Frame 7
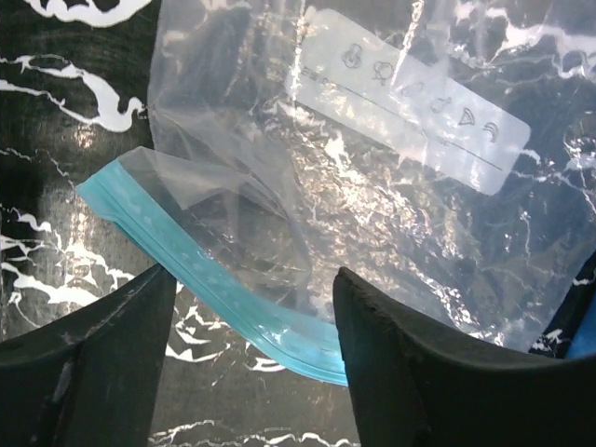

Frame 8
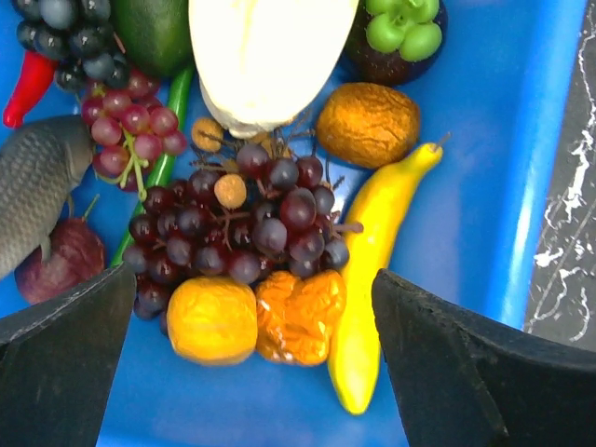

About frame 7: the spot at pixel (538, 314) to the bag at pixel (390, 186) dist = 13.2 cm.
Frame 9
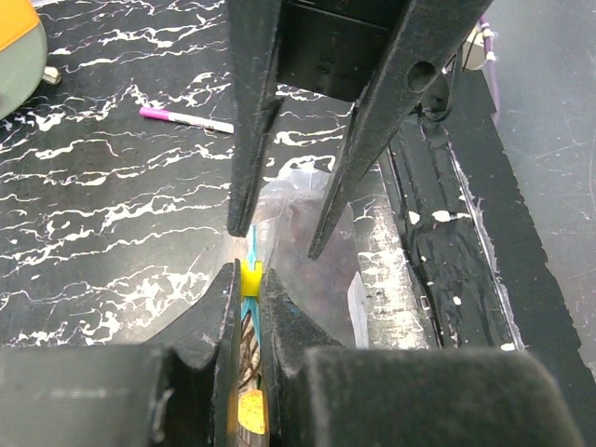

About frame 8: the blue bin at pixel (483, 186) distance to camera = 20.1 cm.
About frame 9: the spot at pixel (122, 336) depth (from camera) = 40.7 cm.
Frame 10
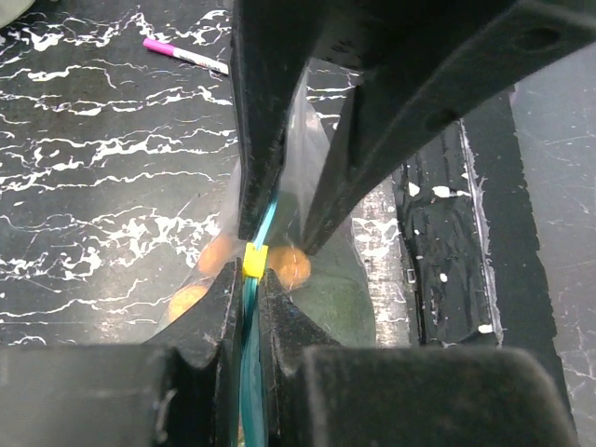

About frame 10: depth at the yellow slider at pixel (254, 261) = 13.8 cm.
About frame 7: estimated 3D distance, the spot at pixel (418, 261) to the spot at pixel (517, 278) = 6.5 cm.
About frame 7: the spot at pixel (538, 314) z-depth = 25.4 cm.
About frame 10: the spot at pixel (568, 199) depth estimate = 43.4 cm.
